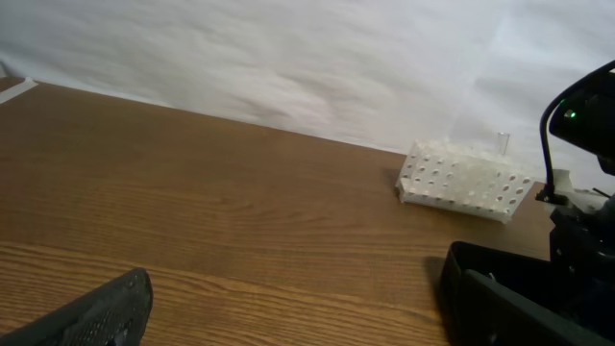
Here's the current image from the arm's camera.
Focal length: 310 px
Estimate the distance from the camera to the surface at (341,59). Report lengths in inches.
about 22.2 in
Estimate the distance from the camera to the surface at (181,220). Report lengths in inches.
about 14.1 in
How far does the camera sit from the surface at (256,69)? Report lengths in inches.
about 22.8 in
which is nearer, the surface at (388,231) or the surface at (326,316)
the surface at (326,316)
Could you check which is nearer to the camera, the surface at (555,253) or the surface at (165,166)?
the surface at (555,253)
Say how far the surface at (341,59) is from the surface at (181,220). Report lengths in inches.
about 15.5 in
